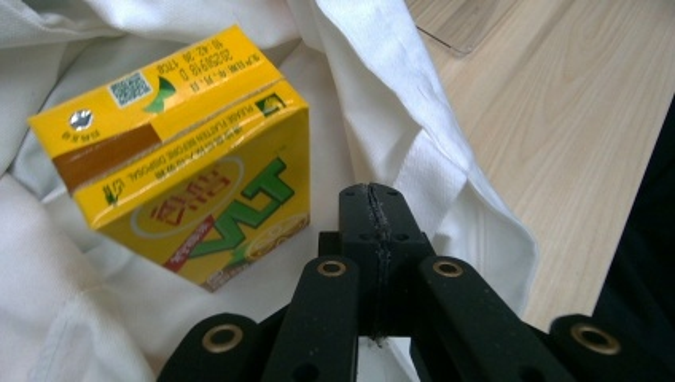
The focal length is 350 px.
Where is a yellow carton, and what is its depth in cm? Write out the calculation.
Location: (177, 147)
Endpoints: (88, 223), (301, 99)
Size in the image = √((301 - 88)² + (223 - 99)²) = 246 px
Physical size ≈ 6.2 cm
Distance = focal length · physical size / size in the image = 350 · 6.2 / 246 = 8.8 cm
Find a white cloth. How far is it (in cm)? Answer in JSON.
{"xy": [99, 312], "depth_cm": 12.7}
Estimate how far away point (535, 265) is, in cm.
13.0
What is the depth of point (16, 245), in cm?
13.7
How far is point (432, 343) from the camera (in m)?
0.068
